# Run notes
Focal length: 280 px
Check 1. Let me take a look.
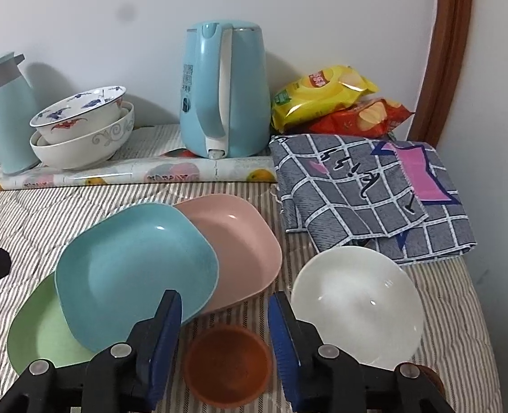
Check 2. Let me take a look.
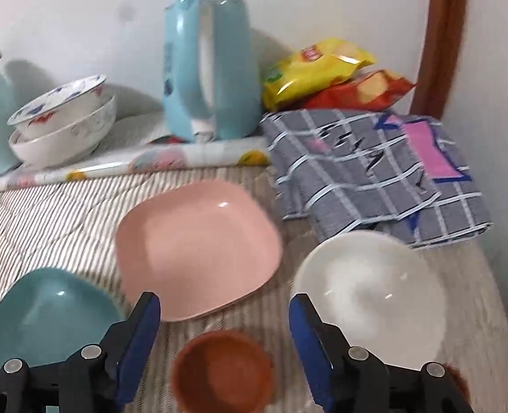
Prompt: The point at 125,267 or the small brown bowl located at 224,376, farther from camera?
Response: The point at 125,267.

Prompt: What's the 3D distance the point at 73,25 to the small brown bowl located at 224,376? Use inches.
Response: 22.1 in.

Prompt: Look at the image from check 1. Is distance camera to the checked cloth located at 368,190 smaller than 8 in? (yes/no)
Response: No.

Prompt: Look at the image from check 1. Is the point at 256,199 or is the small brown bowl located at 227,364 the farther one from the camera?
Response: The point at 256,199.

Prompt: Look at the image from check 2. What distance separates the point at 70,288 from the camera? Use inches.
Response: 8.4 in.

